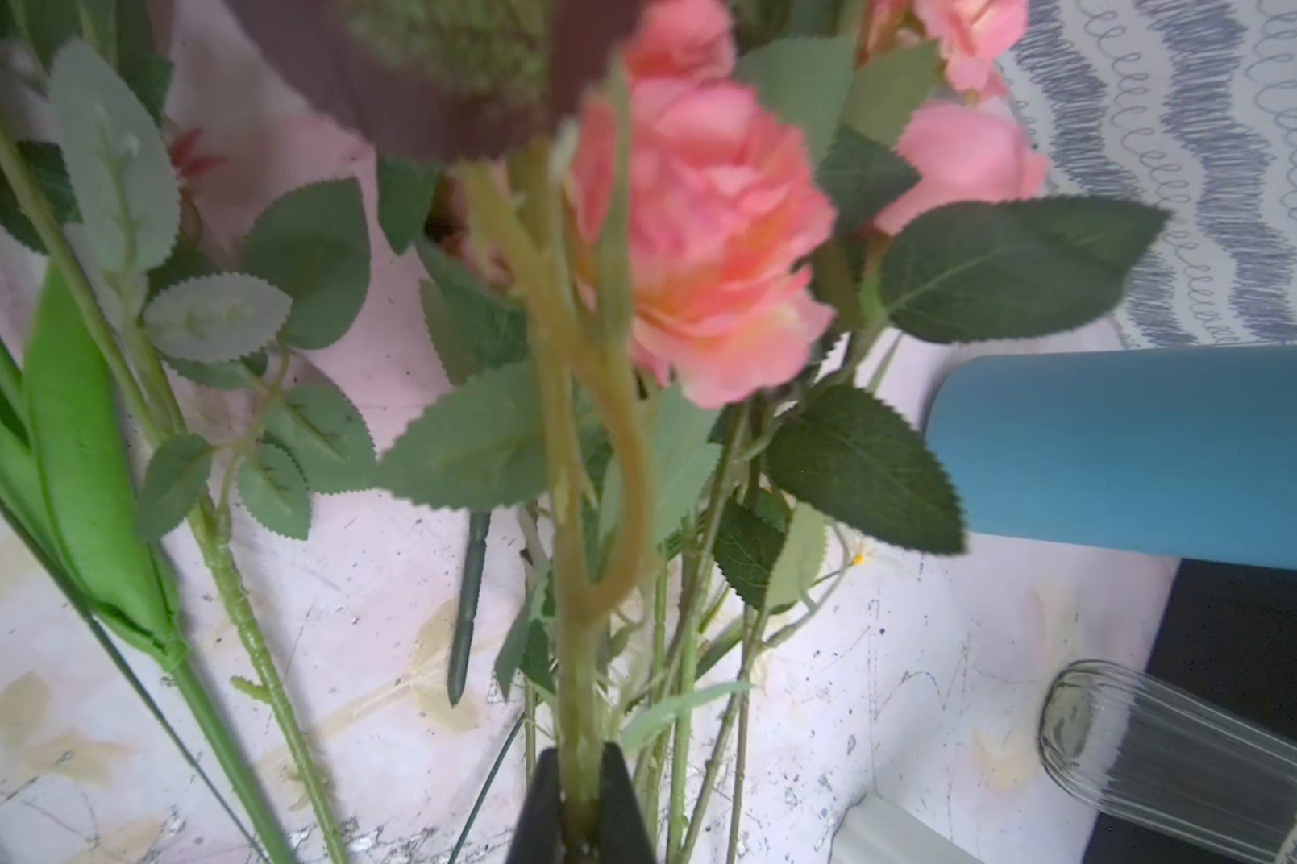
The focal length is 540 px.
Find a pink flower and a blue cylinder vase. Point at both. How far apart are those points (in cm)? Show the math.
Pink flower: pixel (974, 159), depth ≈ 14.3 cm
Blue cylinder vase: pixel (1162, 451), depth ≈ 22.9 cm
Difference in the image plane ≈ 15.9 cm
Depth difference = 22.9 - 14.3 = 8.6 cm
Straight-line distance = √(difference in the image plane² + depth difference²) = √(15.9² + 8.6²) = 18.1 cm
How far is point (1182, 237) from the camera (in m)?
0.38
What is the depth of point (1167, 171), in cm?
35.3
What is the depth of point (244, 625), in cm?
16.0
